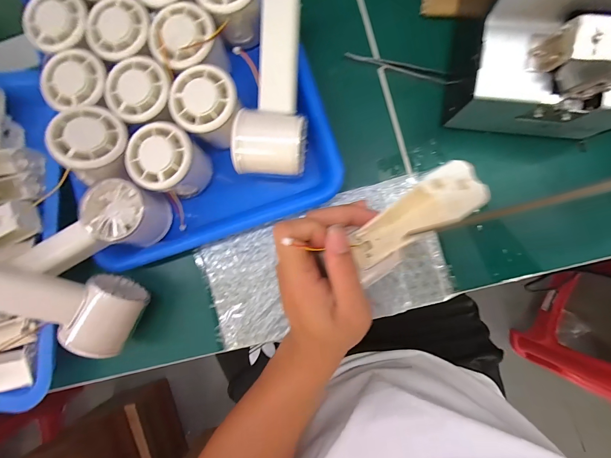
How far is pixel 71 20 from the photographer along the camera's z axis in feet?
0.917

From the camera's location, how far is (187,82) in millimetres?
269

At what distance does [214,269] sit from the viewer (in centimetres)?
31.9

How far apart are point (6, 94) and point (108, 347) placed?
277mm

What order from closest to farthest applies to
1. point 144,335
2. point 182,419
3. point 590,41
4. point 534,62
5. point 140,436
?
point 590,41 → point 534,62 → point 144,335 → point 140,436 → point 182,419

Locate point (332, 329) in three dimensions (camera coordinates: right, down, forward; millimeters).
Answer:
(19, 73, 230)

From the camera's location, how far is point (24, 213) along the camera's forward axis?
29.9 centimetres

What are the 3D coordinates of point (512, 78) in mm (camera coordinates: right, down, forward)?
(145, -106, 223)

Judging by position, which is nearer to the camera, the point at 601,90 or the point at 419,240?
the point at 601,90

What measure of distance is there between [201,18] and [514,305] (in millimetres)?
1068

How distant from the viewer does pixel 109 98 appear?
10.76 inches

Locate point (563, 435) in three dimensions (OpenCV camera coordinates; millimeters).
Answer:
(731, 584, 898)

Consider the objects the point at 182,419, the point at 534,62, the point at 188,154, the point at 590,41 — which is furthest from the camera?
the point at 182,419

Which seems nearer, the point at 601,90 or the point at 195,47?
the point at 601,90

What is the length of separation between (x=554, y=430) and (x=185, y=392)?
111.8 centimetres

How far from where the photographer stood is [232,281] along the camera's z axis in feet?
1.038

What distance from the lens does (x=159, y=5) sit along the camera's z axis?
0.899 ft

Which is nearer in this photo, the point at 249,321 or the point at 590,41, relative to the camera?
the point at 590,41

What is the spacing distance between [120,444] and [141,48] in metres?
0.943

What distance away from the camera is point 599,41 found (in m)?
0.191

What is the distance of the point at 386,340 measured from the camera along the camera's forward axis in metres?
0.572

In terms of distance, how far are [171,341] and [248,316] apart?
11.5 cm

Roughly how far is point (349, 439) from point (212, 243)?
0.220m
